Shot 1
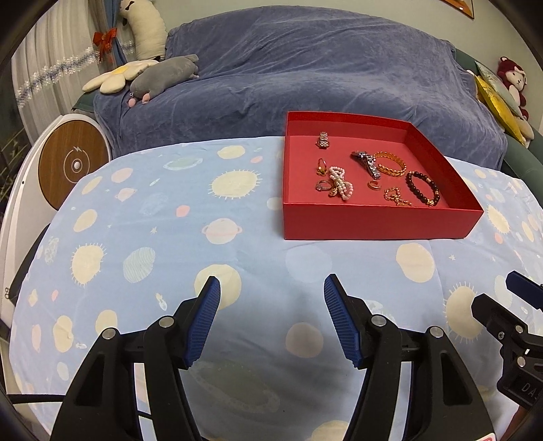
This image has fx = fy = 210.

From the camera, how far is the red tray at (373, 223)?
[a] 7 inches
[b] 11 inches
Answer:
a
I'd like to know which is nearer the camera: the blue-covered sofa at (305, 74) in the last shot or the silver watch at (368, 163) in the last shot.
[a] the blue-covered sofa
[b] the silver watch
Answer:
b
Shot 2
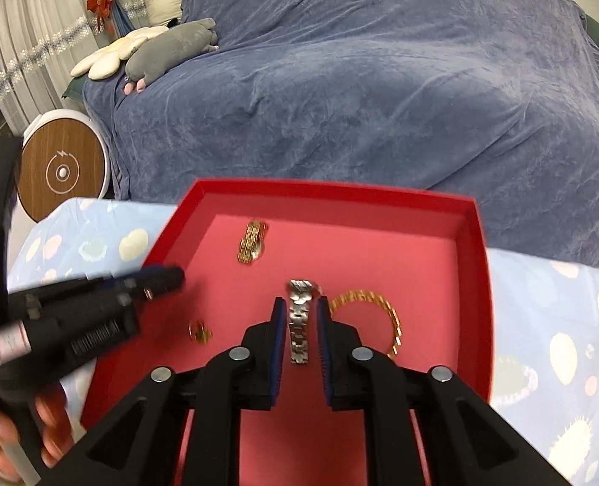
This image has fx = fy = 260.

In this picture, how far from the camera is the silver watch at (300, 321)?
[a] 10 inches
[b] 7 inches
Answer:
b
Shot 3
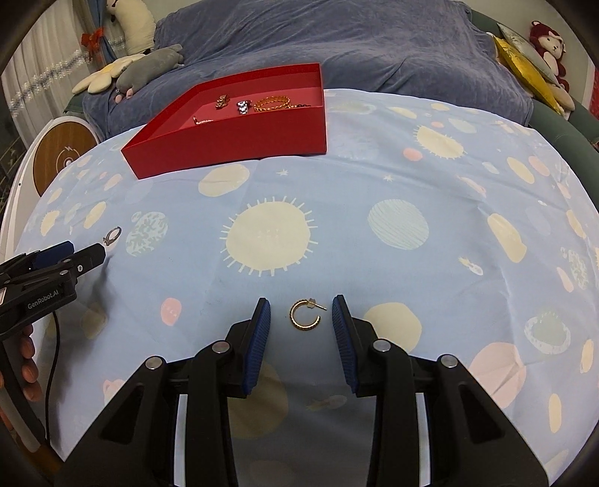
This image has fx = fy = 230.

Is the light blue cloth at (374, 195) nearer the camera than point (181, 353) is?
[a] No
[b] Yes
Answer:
a
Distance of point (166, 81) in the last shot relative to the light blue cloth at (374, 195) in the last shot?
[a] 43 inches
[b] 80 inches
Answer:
a
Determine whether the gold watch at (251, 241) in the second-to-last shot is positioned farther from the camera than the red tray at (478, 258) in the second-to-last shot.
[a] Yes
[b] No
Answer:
a
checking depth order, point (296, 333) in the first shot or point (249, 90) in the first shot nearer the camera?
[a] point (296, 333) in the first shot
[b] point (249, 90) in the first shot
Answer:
a
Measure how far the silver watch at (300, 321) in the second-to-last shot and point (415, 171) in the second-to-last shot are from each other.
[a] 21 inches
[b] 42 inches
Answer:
a
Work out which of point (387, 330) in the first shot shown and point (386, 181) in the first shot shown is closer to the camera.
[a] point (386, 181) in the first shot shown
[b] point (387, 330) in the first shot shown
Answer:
b
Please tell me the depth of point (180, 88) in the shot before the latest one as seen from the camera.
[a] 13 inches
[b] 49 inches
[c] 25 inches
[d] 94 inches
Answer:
c
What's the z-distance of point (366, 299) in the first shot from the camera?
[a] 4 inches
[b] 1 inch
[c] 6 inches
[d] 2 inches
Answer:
c
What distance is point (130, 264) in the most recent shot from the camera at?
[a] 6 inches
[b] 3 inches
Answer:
a
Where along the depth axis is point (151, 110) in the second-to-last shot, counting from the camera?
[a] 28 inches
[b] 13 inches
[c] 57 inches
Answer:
a
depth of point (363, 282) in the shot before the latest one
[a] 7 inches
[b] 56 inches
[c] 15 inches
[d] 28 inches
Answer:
a
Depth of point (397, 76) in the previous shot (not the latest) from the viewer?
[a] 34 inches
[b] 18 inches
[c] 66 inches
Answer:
b
